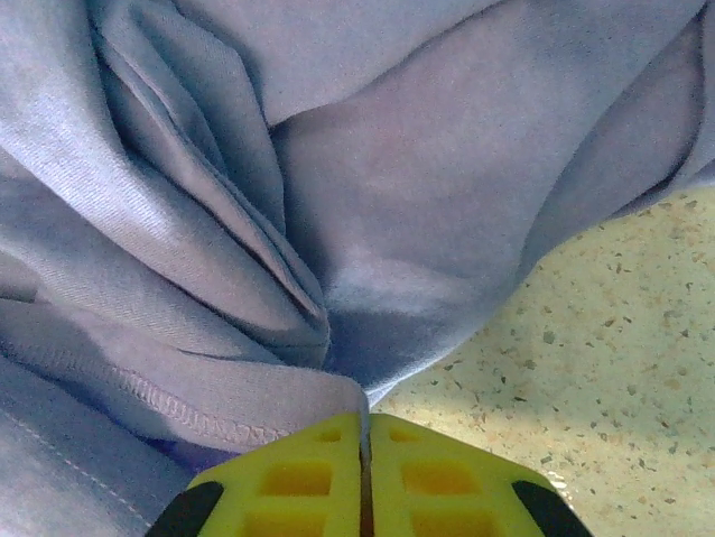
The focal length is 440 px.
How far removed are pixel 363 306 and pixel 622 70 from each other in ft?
0.286

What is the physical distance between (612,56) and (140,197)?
113mm

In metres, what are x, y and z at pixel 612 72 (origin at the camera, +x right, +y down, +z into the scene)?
(0.061, -0.047, 0.103)

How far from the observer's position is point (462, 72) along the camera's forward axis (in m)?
0.103

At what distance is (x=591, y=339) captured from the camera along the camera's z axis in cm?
13.3

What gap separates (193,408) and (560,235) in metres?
0.109

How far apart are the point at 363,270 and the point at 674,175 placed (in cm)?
8.7

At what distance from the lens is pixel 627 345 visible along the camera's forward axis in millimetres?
130

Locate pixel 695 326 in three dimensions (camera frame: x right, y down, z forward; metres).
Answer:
(0.099, 0.017, 0.126)

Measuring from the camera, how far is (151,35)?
104 mm

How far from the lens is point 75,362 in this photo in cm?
11.6

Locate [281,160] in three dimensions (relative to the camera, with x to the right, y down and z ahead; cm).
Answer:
(-2.1, -3.0, 12.2)

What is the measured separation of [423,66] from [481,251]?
0.048 m

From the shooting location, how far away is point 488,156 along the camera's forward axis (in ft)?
0.348

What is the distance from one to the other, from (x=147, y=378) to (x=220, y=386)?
2.2cm

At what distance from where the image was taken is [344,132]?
11.8 centimetres

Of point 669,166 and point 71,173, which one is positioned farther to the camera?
point 669,166

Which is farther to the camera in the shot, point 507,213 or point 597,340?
point 597,340

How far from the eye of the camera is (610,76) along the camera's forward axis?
10.3cm

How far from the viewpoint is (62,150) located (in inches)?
3.74
